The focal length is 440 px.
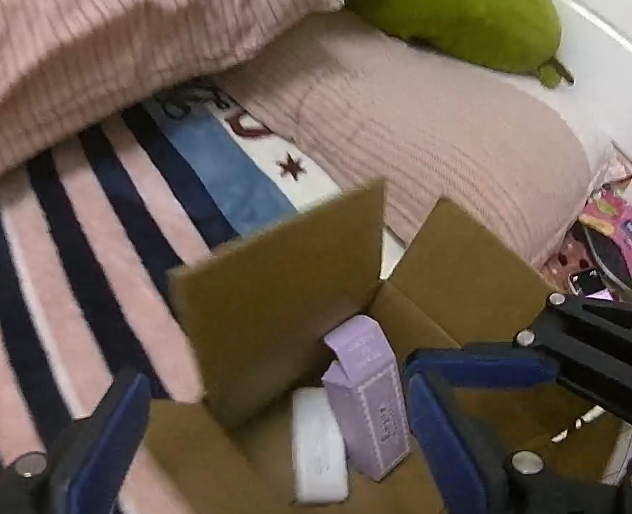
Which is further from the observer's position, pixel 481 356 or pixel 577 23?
pixel 577 23

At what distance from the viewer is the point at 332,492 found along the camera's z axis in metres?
0.26

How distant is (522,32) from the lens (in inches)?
19.44

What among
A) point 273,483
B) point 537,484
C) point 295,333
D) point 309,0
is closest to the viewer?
point 537,484

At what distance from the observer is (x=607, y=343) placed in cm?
14.7

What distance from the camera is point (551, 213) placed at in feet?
1.36

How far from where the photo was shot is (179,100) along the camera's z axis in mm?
505

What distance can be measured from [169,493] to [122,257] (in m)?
0.20

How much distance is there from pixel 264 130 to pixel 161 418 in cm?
40.4

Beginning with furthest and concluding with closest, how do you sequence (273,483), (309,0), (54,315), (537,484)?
1. (309,0)
2. (54,315)
3. (273,483)
4. (537,484)

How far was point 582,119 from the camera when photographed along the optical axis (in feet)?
1.70

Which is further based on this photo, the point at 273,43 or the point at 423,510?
the point at 273,43

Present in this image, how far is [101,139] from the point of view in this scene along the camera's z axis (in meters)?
0.44

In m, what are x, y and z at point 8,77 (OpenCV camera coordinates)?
(-0.268, -0.161, 0.295)

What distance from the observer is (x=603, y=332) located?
148 mm

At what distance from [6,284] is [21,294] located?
0.064ft

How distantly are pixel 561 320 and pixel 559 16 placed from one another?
0.62 meters

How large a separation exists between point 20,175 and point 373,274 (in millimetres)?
378

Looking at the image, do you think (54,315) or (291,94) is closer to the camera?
(54,315)

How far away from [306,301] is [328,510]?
15.1cm

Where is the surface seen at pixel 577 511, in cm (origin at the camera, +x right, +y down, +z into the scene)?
(5.5, 5.2, 6.7)

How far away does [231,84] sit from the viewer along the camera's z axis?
51.4cm

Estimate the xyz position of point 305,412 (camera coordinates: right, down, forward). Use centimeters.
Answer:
(-0.6, 10.7, 28.9)
